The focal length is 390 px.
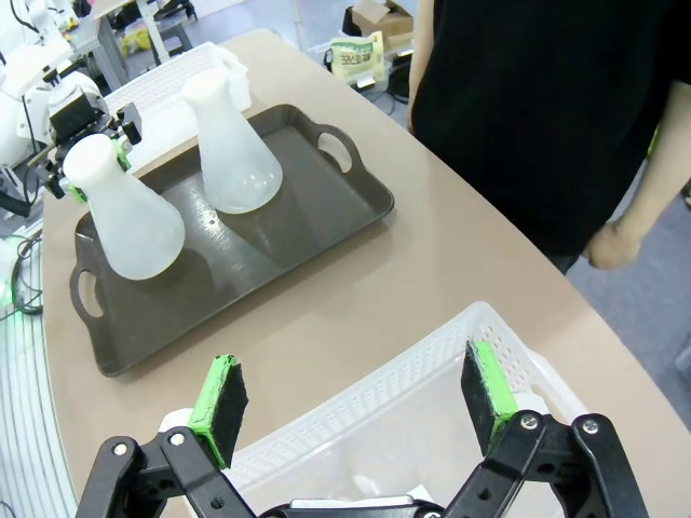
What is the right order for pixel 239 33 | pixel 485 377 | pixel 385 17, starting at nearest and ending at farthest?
1. pixel 485 377
2. pixel 385 17
3. pixel 239 33

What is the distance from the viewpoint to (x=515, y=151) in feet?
1.459

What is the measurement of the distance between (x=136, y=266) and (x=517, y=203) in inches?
19.04

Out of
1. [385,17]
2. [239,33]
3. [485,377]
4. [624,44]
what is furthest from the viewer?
[239,33]

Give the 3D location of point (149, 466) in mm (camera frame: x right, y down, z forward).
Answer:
(-51, 51, 82)

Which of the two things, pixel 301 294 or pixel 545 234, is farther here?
pixel 545 234

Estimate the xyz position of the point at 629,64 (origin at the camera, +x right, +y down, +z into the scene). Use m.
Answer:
(0.288, -0.206, 0.284)

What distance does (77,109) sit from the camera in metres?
0.334

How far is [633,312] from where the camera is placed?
119.7 cm

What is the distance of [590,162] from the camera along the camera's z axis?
1.282ft

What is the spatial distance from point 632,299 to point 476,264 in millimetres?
1266

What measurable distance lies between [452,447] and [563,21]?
1.407 ft

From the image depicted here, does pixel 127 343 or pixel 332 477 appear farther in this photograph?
pixel 127 343

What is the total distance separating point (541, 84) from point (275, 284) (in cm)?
37.1

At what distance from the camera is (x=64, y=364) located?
1.291 feet

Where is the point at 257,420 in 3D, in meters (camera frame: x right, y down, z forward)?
(-0.084, 0.145, 0.344)

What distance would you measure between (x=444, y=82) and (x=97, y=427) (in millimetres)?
603

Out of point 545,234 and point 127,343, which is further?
point 545,234

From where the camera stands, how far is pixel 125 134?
339mm

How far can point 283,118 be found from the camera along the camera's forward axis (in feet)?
1.854

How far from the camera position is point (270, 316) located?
403 millimetres

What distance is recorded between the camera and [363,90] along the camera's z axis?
6.545ft

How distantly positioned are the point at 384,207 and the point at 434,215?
63mm
